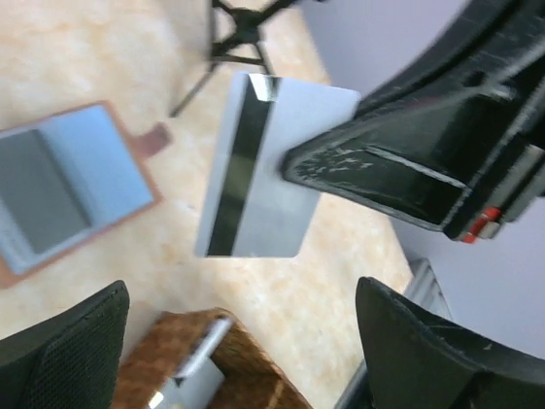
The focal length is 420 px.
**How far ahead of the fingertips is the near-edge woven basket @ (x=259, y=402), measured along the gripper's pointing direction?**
1.4 in

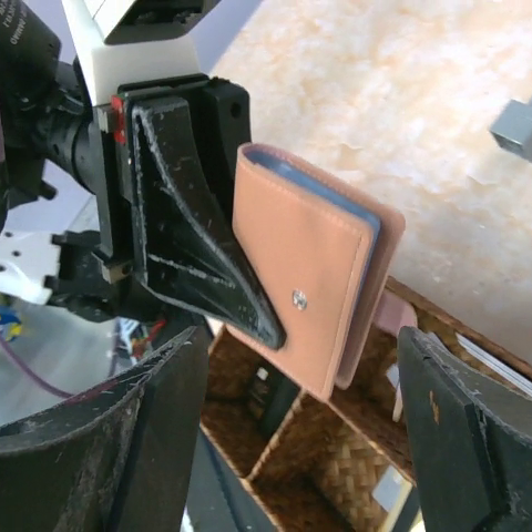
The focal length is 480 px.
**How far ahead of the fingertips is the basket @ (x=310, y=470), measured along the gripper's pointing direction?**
2.1 in

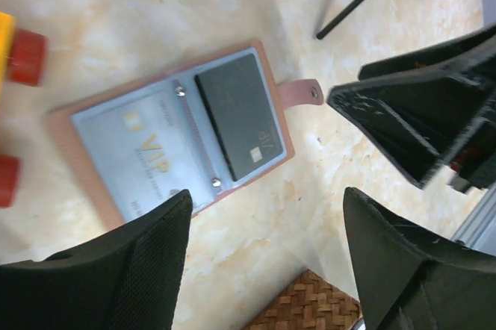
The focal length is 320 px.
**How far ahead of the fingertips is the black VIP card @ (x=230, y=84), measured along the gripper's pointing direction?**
4.4 in

